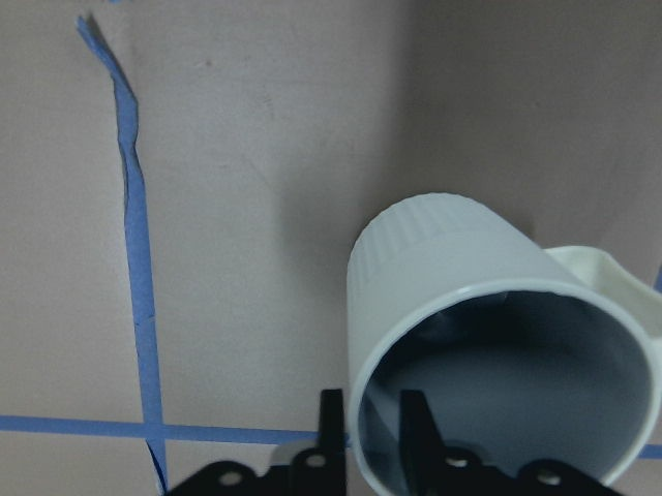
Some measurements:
Q1. So which is further, the surface at column 595, row 159 or the surface at column 564, row 312?
A1. The surface at column 595, row 159

Q2. So which is further, the surface at column 153, row 61 or the surface at column 308, row 385?
A2. The surface at column 308, row 385

Q3. How far is the surface at column 231, row 442 from me, looking through this camera?
A3. 25.2 centimeters

Q4. Find the distance between the surface at column 61, row 334 and the camera.
A4. 22.6 centimeters

Q5. What's the depth of the surface at column 318, row 365 in this frame?
A5. 23.6 centimeters

Q6. How far from the surface at column 61, row 334 is the surface at column 308, row 385?
A6. 12.0 centimeters

